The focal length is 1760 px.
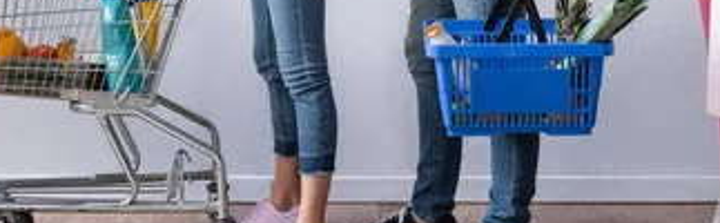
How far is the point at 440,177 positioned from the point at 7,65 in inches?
40.4

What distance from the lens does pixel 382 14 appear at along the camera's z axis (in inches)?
177

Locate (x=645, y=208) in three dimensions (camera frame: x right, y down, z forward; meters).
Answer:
(0.74, 0.25, 4.57)

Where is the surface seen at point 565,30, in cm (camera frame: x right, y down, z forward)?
(41, -16, 351)

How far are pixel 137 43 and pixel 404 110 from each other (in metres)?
1.13

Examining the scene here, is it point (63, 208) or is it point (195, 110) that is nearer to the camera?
point (63, 208)

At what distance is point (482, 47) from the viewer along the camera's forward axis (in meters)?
3.36

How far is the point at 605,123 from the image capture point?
4.61m

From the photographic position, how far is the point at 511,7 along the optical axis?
344cm

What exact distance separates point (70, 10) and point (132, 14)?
13cm

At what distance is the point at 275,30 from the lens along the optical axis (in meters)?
3.59

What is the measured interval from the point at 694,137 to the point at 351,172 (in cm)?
90

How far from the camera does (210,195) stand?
157 inches

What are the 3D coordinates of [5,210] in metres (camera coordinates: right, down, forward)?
(-0.77, 0.22, 3.81)

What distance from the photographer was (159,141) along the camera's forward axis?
4.59 meters

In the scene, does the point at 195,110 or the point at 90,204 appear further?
the point at 195,110

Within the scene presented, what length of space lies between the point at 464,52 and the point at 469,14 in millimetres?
257

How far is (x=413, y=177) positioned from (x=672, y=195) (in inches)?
26.8

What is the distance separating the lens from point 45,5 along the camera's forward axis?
12.5 feet

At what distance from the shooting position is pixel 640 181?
4627 millimetres
